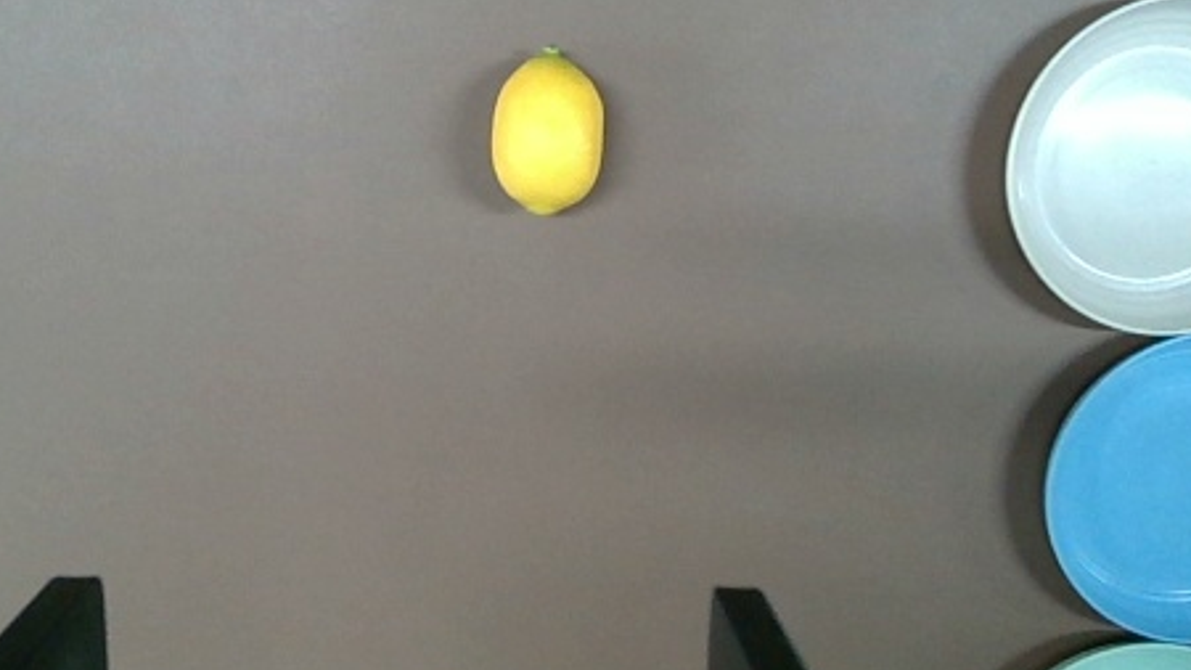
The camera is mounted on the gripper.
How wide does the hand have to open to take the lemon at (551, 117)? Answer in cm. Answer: Approximately 5.9 cm.
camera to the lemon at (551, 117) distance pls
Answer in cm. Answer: Approximately 55.2 cm.
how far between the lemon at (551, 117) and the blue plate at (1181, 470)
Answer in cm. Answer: Approximately 45.4 cm.
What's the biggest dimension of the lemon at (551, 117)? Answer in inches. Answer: Approximately 3.6 in.
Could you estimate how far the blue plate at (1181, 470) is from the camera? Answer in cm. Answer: Approximately 63.0 cm.
